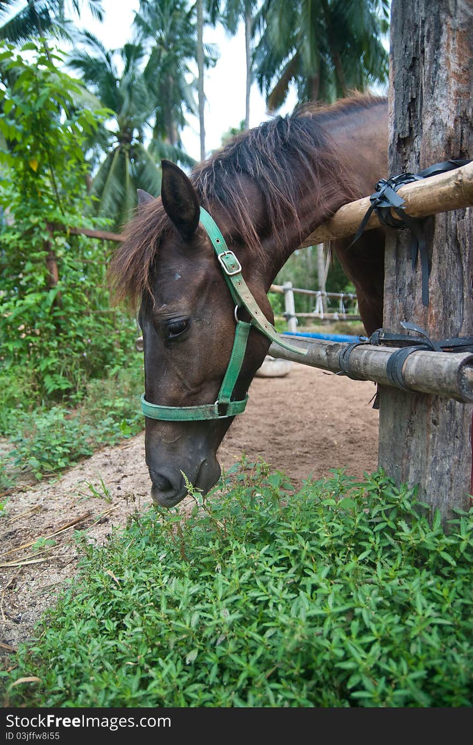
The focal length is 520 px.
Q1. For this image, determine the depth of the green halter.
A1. 996 millimetres

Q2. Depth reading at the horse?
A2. 1017 millimetres

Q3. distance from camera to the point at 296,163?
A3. 1082 millimetres

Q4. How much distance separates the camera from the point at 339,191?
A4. 1100 millimetres

